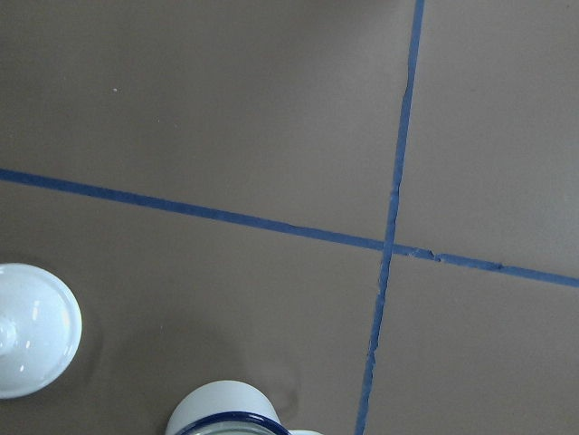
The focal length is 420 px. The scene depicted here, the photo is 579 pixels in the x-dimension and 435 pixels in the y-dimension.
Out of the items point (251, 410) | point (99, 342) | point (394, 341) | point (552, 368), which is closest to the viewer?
point (251, 410)

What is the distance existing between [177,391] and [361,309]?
0.597 feet

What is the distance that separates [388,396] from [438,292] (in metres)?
0.112

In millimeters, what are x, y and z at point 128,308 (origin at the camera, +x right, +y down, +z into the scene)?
(-140, 76, 364)

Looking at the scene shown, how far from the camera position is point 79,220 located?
361 mm

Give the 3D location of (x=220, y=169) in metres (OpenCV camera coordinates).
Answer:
(-0.064, -0.046, 0.388)

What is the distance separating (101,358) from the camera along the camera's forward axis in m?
0.357

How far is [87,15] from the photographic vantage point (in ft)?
1.233

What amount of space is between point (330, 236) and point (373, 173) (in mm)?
78

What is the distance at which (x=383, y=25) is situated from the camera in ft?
1.430

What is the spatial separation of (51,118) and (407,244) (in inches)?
13.66

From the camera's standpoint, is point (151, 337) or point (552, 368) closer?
point (151, 337)

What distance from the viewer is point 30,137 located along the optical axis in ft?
1.173

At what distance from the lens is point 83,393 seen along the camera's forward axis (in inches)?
13.86

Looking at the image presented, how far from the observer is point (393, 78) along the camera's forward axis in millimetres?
433

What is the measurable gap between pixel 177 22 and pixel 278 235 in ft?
0.719

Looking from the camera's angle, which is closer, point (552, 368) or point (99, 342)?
point (99, 342)

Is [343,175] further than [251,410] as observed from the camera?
Yes

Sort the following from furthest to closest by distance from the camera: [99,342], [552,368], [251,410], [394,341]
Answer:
[552,368] > [394,341] > [99,342] > [251,410]

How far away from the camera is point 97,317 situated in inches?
14.13

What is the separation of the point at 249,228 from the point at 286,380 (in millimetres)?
143

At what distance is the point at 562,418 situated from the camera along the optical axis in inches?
17.25

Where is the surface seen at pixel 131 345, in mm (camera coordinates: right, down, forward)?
(-136, 108, 362)
